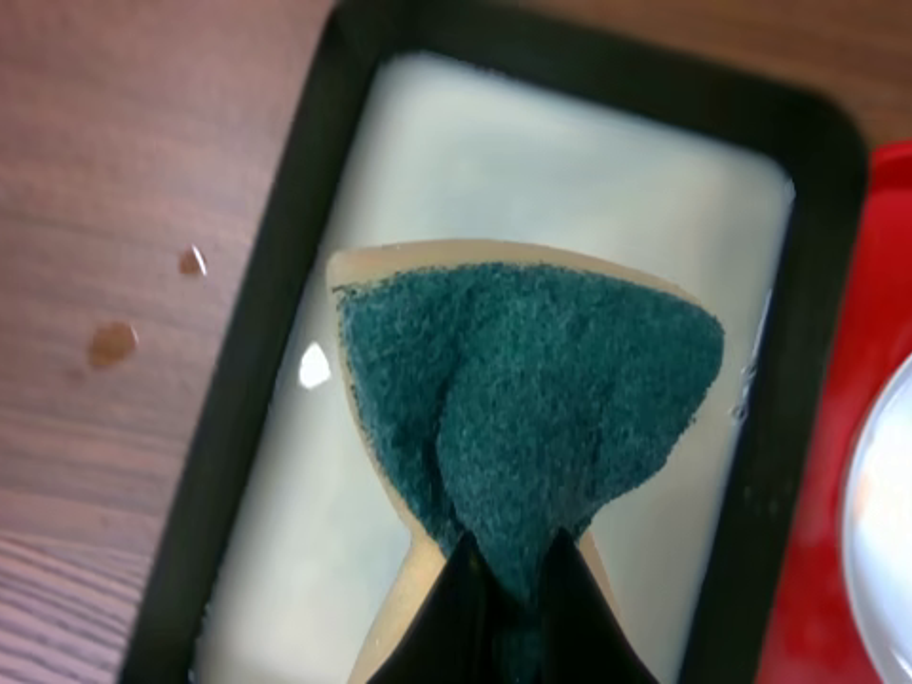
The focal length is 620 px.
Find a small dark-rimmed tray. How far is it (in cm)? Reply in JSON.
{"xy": [681, 92], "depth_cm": 22.2}
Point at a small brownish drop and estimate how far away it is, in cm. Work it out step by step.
Location: (114, 341)
Endpoints: (88, 355), (134, 332)
Span in the image = √((134 − 88)² + (355 − 332)²) = 51 px
Physical span ≈ 1.9 cm
Depth = focal length × physical span / span in the image = 620 × 1.9 / 51 = 23.1 cm
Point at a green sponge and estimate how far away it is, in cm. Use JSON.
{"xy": [532, 367], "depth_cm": 9.4}
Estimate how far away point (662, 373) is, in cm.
10.3
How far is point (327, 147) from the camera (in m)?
0.220
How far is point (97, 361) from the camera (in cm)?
22.8
